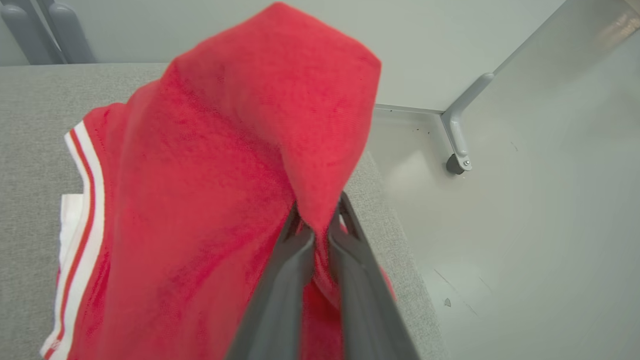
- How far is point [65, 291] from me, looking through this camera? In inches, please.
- 7.2 inches
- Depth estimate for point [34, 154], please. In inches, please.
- 8.9 inches
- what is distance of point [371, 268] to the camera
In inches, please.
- 2.9 inches
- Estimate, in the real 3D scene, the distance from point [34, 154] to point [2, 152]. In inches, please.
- 1.0 inches
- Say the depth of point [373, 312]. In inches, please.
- 2.4 inches
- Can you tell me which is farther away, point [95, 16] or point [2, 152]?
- point [95, 16]
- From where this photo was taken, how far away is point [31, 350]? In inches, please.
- 6.8 inches
